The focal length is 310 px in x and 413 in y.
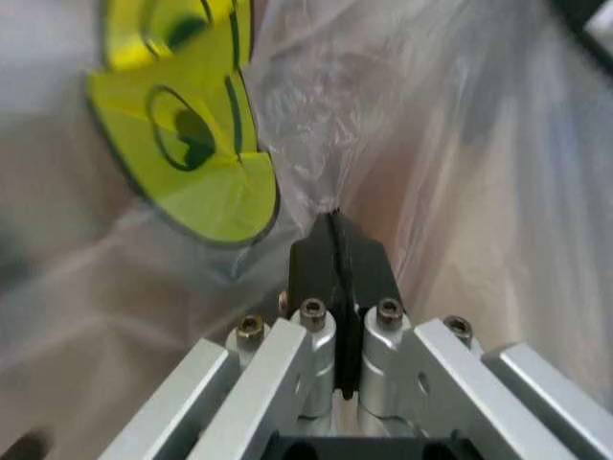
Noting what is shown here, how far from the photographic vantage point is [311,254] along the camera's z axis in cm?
11.3
